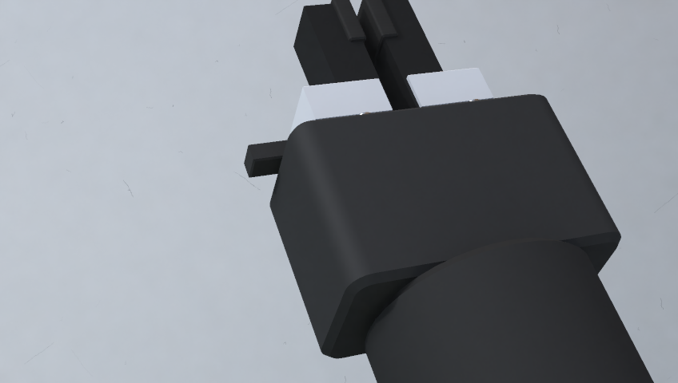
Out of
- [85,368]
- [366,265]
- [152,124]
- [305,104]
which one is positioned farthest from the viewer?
[152,124]

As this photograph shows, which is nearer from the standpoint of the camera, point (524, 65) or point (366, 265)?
point (366, 265)

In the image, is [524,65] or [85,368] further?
[524,65]

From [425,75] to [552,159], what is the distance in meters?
0.048

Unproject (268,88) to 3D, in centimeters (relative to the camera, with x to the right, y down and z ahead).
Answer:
(-9.2, -13.3, 146.5)

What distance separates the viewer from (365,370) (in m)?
1.323

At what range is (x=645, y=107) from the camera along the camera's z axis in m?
1.457

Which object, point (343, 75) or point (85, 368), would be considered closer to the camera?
point (343, 75)

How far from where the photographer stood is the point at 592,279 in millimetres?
282

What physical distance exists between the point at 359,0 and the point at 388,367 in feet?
4.176

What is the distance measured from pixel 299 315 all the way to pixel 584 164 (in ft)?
1.335

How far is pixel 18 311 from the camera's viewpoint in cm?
134.9

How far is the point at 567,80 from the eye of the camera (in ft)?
4.829

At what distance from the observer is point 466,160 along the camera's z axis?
30.4 cm

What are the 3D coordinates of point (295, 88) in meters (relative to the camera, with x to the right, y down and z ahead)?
(-0.056, -0.133, 1.465)

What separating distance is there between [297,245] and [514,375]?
3.02 inches

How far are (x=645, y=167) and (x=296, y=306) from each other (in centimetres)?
47.3

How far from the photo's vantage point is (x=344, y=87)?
0.325 metres

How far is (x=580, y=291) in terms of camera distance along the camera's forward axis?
0.898ft

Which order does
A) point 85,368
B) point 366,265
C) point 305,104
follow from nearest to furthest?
point 366,265
point 305,104
point 85,368

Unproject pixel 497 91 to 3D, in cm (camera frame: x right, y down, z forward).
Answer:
(20.5, -13.0, 146.5)

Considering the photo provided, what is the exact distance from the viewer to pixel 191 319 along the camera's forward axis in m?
1.346

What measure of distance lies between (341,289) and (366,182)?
1.18 inches
